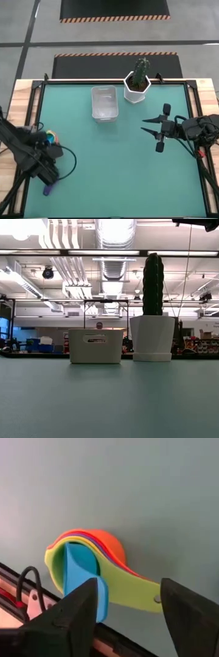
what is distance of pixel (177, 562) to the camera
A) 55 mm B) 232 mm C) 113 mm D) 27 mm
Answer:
B
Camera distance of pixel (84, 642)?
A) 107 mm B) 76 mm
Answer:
B
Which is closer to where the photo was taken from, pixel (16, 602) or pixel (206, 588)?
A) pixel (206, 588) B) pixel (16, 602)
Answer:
A
